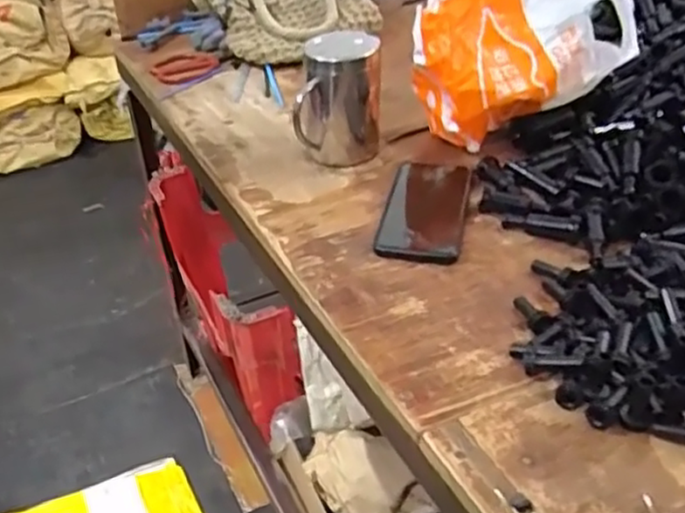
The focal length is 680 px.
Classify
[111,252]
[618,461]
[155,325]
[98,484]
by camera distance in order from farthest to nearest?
[111,252] → [155,325] → [98,484] → [618,461]

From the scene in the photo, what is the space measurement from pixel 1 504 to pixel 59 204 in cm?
96.2

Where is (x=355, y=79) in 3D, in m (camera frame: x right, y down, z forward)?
(0.010, -0.177, 0.712)

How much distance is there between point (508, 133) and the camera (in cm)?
78.3

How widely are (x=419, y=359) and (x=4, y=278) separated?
155.6cm

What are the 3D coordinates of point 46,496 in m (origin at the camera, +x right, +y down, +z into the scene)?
(-0.594, 0.483, 1.280)

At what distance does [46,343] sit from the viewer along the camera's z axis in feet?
5.119

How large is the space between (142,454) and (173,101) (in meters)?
0.771

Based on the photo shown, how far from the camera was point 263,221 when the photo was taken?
2.174 ft

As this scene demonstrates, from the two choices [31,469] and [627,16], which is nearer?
[627,16]

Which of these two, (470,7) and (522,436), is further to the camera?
(470,7)

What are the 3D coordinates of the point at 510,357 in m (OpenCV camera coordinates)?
(0.122, 0.076, 0.517)

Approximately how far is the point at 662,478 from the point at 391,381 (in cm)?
17.7

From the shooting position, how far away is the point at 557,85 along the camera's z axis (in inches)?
27.86

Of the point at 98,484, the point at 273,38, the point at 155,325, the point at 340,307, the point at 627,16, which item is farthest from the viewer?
the point at 155,325

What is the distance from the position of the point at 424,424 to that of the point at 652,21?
62.5cm

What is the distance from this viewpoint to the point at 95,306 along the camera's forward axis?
1.635 metres

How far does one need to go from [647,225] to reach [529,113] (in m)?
0.194

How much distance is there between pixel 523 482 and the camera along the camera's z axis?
429 mm

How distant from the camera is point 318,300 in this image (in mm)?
580

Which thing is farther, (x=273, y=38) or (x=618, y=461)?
(x=273, y=38)

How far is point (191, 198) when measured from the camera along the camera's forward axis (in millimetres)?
1140

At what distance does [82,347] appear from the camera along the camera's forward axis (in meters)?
1.543
